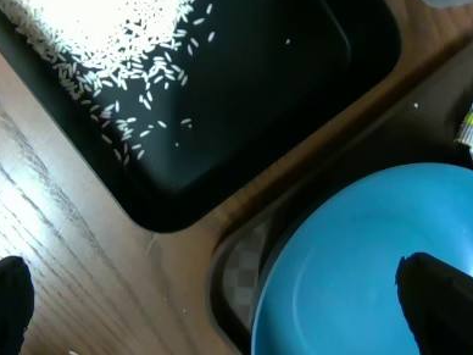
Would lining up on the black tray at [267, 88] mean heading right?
Yes
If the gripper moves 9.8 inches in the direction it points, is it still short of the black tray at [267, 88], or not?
No
